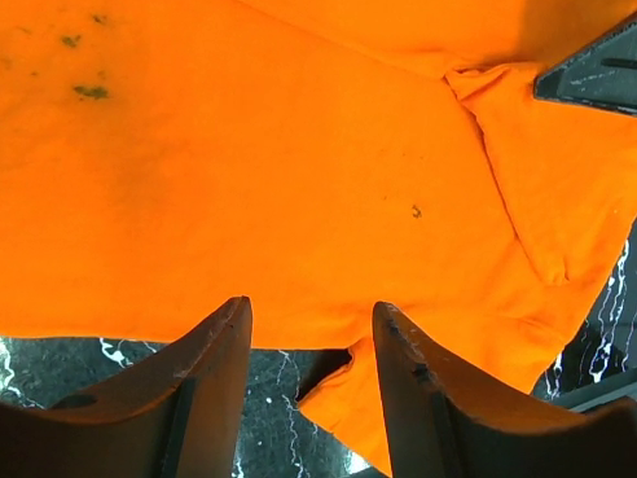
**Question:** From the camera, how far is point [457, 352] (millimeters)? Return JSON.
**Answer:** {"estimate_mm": 358}

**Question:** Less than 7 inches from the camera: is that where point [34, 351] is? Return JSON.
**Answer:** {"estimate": false}

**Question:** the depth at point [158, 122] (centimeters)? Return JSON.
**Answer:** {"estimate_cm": 22.6}

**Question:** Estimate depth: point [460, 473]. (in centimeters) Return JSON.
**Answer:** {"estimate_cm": 6.5}

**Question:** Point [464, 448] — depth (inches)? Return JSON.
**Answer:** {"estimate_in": 2.5}

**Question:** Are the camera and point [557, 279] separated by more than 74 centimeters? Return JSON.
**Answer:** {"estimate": false}

